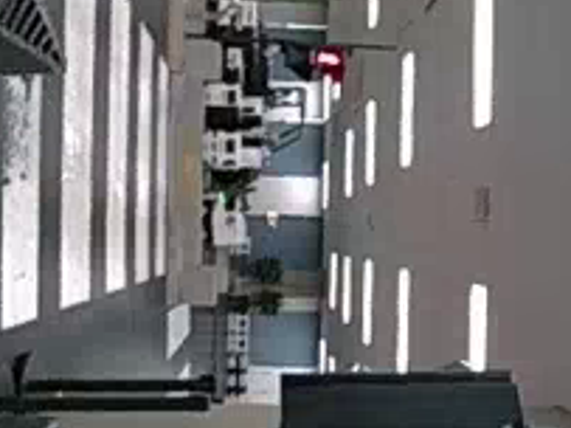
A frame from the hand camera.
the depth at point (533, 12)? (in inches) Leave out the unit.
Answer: 140.2
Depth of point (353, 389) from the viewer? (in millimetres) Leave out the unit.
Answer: 1713
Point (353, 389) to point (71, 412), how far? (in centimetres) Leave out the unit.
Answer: 144.1
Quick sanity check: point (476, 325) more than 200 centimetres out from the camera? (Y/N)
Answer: Y.
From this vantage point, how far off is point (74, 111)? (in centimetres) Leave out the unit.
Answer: 339.1
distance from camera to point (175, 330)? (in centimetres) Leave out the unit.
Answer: 653.0
